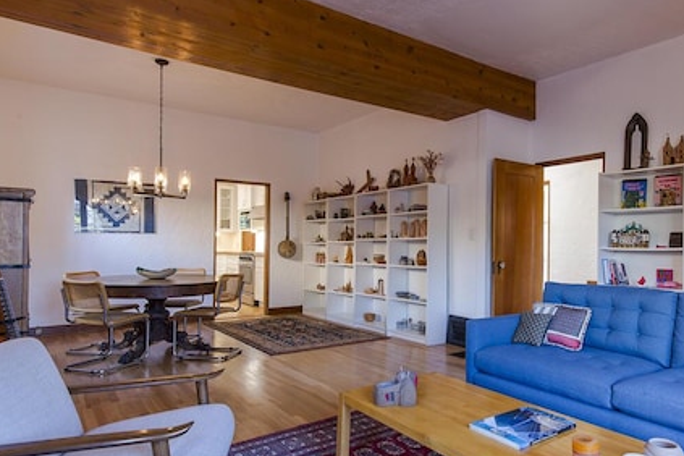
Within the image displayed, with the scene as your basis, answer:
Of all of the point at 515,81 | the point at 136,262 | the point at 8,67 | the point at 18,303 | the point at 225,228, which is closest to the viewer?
the point at 18,303

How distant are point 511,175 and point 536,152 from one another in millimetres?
501

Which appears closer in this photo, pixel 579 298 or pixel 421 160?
pixel 579 298

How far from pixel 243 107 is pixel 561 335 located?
5.47m

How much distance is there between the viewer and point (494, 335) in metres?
3.15

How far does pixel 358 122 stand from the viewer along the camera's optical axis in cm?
738

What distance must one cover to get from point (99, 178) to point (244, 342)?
3.09 m

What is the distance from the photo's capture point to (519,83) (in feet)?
16.6

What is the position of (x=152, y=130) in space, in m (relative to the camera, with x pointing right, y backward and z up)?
(-2.56, -7.21, 1.33)

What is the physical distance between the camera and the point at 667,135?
13.0 feet

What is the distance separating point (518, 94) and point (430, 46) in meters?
1.29

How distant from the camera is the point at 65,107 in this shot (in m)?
6.75

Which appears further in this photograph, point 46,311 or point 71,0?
point 46,311

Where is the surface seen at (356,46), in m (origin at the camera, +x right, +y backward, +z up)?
(0.14, -3.98, 1.46)

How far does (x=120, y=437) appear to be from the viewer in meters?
1.44

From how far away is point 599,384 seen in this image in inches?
91.3

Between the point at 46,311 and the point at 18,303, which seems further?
the point at 46,311

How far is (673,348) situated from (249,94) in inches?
215

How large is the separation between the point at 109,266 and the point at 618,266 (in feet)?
20.4

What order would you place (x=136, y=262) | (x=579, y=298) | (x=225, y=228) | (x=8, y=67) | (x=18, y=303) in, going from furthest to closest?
(x=225, y=228)
(x=136, y=262)
(x=8, y=67)
(x=18, y=303)
(x=579, y=298)

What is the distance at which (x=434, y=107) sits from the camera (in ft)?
16.2

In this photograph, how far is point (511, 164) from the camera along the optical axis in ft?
16.4

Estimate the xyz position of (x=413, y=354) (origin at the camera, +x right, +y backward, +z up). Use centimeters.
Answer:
(75, -488, -132)
